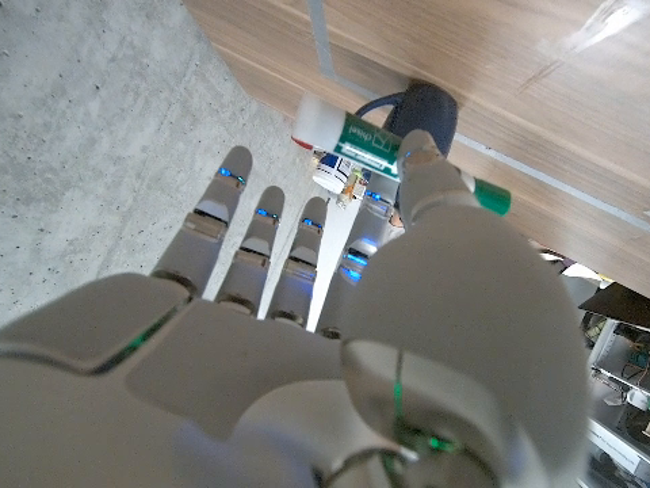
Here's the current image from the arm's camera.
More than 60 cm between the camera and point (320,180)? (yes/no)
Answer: yes
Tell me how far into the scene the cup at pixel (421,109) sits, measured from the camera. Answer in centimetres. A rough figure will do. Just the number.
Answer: 31
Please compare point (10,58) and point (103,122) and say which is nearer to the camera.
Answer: point (10,58)
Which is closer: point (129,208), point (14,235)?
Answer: point (14,235)
